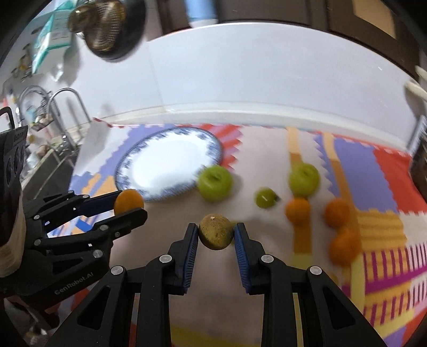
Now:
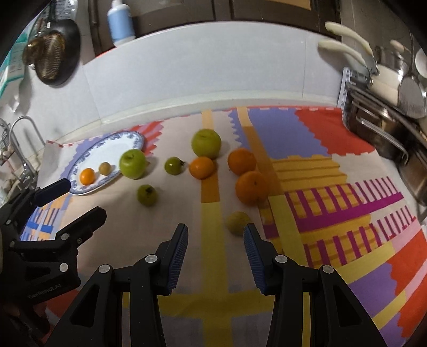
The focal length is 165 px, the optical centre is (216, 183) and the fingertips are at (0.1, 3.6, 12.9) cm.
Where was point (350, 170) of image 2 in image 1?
[409, 231]
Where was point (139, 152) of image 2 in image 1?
[226, 173]
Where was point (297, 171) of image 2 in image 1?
[375, 229]
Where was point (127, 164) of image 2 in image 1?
[210, 185]
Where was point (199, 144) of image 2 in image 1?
[300, 182]
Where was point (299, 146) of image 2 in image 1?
[377, 196]
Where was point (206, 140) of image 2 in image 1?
[308, 178]
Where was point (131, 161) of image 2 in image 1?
[215, 183]
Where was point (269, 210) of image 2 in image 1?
[349, 269]
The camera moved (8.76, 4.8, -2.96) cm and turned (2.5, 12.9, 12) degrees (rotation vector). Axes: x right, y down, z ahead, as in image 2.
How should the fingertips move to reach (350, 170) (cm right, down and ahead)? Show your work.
In image 1: (409, 231)
Lens distortion: too large to triangulate
Estimated depth ≈ 22.5 cm
Right of the camera ≈ 24.3 cm
Down from the camera ≈ -2.4 cm
From the fingertips = (right, down, depth) − fingertips = (24.3, -2.4, 22.5) − (0.1, 3.6, 12.9) = (24.2, -6.0, 9.6) cm
Between the fingers? no
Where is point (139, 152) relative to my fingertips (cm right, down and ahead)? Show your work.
In image 1: (226, 173)
Lens distortion: too large to triangulate
Estimated depth ≈ 24.2 cm
Right of the camera ≈ -12.4 cm
Down from the camera ≈ -5.0 cm
From the fingertips = (right, down, depth) − fingertips = (-12.4, -5.0, 24.2) − (0.1, 3.6, 12.9) = (-12.5, -8.6, 11.3) cm
Between the fingers? no
